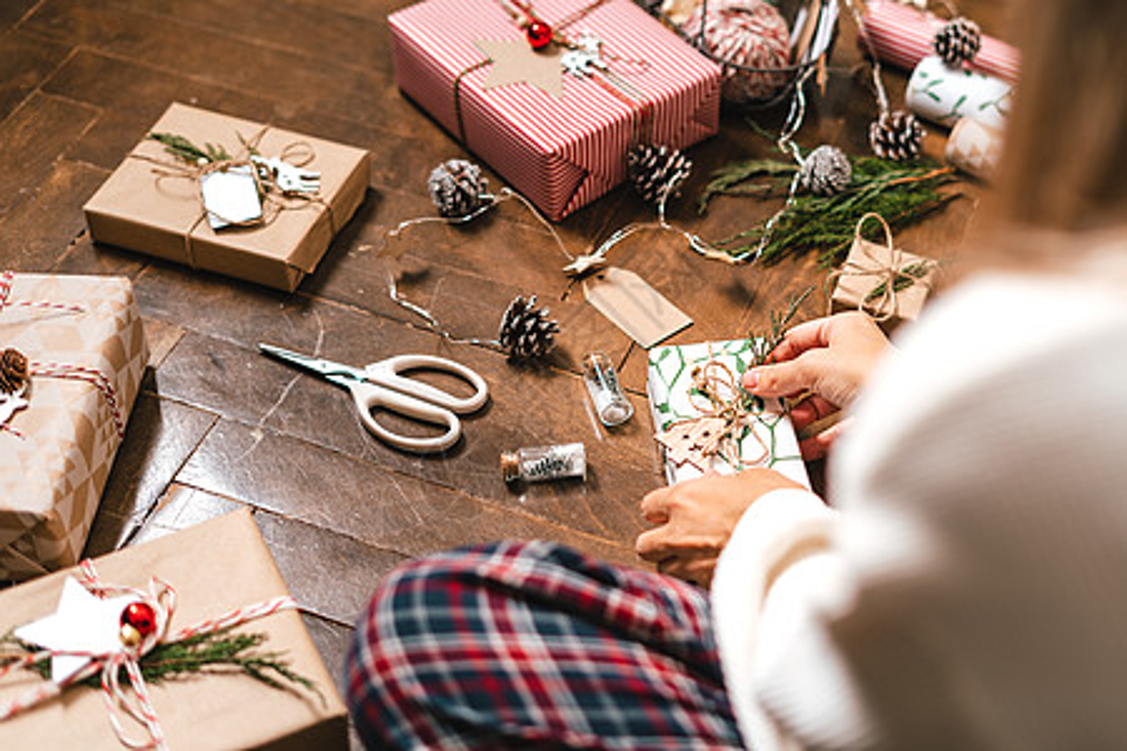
What's the distance from my viewpoint to the decorative star ornament at [78, 629] in m? Number only. Answer: 1.1
Tell me the distance between the camera and the scissors. Use m. Number only. Answer: 1.3
Tell me how far into the scene the evergreen sprig at [830, 211] sits, measured from the camera. Use m. Number only. Answer: 1.5
In this picture, how far from the camera is the brown paper wrapped gift at [181, 214] in m? Number only. Answer: 1.4
quick q: the pine sprig at [204, 659] under 0.71 m from the cam? Answer: No.
Could you estimate how far point [945, 639] is from the camera in m? Number only. Answer: 0.8
In terms of depth, which comes first from the camera: point [229, 339] or point [334, 71]? Answer: point [229, 339]
Measure how far the evergreen sprig at [830, 211] and the decorative star ornament at [78, 629] are from each other. Use m. Number only. Answer: 0.7
